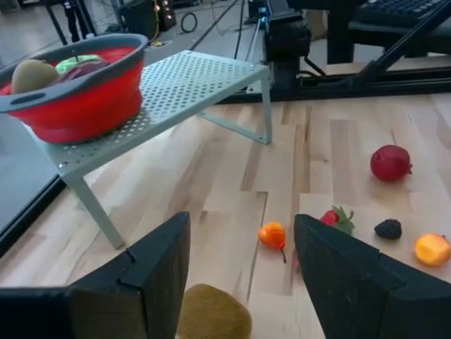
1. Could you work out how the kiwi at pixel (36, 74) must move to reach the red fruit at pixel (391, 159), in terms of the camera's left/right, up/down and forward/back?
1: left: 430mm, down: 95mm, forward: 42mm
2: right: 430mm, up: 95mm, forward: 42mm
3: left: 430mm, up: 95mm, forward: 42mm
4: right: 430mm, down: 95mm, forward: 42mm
4
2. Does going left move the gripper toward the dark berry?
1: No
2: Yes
1
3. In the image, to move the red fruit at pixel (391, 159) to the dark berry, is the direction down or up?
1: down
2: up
1
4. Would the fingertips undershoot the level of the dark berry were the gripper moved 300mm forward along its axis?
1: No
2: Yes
1
